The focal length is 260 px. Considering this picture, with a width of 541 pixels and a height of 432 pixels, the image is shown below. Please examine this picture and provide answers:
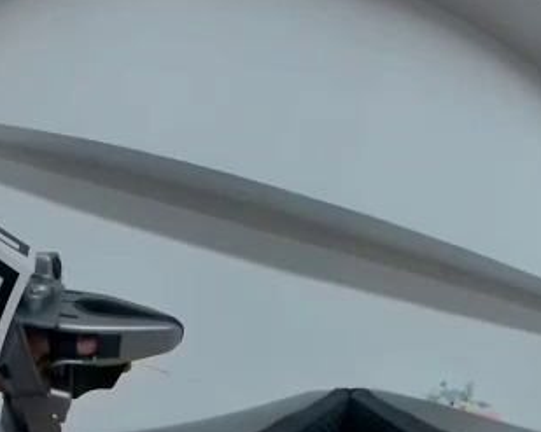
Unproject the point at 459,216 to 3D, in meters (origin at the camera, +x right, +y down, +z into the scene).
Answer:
(0.535, -0.019, 0.633)

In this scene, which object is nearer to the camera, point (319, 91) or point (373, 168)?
point (373, 168)

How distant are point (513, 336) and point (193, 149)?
121.7cm

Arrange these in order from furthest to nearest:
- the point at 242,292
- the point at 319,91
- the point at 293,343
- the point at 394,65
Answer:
the point at 394,65 > the point at 319,91 > the point at 242,292 > the point at 293,343

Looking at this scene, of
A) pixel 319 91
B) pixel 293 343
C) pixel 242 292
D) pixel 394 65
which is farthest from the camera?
pixel 394 65

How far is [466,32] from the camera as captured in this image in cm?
115.9

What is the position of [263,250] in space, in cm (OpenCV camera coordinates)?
(-2.1, 9.7, 75.9)

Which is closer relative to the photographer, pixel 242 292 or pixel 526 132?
pixel 242 292

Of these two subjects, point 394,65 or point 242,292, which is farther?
point 394,65

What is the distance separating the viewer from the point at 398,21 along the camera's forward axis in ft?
3.536

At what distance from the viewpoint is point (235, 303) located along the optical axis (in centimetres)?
70.1

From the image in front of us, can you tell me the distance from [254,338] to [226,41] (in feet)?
3.204

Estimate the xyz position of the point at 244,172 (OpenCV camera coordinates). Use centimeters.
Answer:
(-6.5, -10.6, 67.3)

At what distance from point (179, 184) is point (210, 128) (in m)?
0.195

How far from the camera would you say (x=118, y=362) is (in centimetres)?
17.7

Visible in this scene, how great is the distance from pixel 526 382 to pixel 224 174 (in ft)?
4.081

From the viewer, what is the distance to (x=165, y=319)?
8.65 inches

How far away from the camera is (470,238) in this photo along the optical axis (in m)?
0.602

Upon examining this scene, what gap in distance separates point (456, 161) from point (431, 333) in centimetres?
57.2

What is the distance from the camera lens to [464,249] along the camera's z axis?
0.589 metres

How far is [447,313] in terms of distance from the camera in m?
0.667

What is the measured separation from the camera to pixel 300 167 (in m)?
0.684

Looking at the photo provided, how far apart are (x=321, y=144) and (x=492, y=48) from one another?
1484mm
